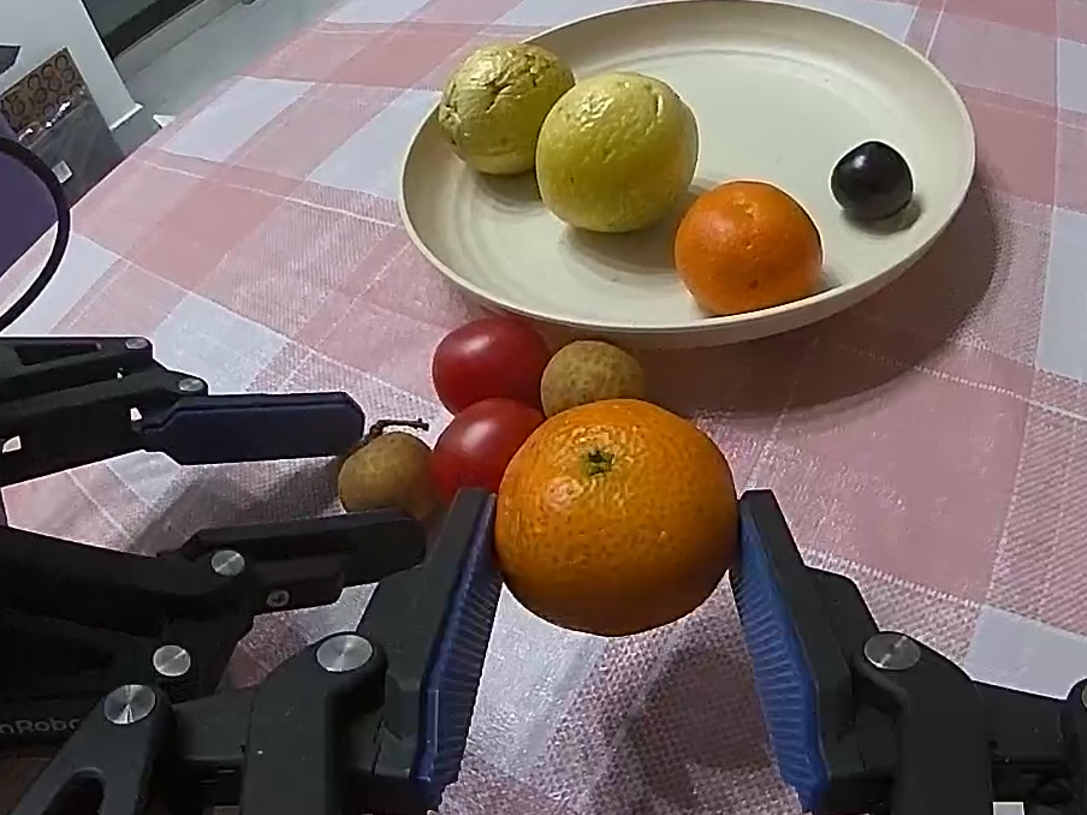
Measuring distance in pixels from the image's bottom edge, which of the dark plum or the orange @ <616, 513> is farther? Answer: the dark plum
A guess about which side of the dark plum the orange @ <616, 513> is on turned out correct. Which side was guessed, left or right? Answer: left
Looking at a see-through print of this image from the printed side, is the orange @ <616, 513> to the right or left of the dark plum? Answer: left
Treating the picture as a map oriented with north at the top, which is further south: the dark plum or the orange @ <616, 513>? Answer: the orange
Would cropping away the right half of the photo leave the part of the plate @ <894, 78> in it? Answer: no
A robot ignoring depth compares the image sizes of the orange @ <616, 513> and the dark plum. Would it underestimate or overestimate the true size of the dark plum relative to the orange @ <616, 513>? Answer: underestimate
